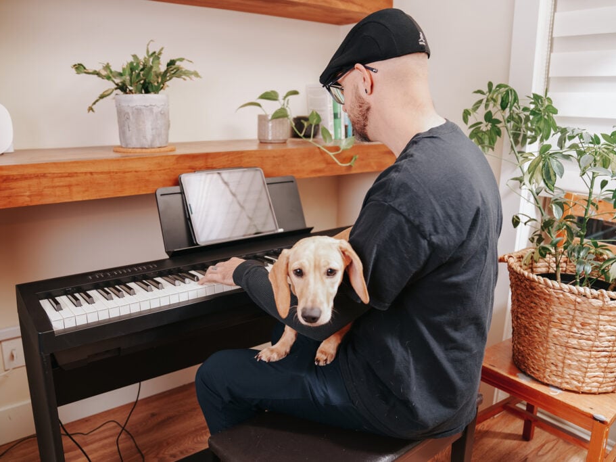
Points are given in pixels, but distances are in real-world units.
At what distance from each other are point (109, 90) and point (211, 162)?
0.39 m

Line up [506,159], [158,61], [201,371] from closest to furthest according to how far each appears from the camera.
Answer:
[201,371] < [158,61] < [506,159]

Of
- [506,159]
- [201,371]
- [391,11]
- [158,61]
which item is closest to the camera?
[391,11]

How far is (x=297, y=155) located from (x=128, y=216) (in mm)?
741

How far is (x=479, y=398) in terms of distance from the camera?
141 centimetres

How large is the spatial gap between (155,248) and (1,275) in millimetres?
586

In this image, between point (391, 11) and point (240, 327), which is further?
point (240, 327)

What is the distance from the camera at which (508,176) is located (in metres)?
2.01

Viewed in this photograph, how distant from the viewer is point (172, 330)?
1.35 meters

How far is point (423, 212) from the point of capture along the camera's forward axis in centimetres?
93

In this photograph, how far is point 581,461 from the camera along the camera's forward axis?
1928 mm

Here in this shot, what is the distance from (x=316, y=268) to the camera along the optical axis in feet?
3.29

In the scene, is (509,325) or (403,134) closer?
(403,134)

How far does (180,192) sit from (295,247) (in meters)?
0.74

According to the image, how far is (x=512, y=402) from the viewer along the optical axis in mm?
2041

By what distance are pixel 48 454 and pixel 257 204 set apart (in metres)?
0.98

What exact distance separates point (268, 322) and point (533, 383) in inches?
39.2

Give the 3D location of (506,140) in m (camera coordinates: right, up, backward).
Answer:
(0.77, 0.35, -1.99)

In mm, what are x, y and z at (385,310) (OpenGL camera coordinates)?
(160, -163, -1049)

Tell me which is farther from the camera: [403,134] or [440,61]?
[440,61]

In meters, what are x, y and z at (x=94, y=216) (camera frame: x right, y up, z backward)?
(-0.83, 0.06, -1.96)

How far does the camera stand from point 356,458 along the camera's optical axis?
1097 mm

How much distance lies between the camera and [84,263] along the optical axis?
1.98 m
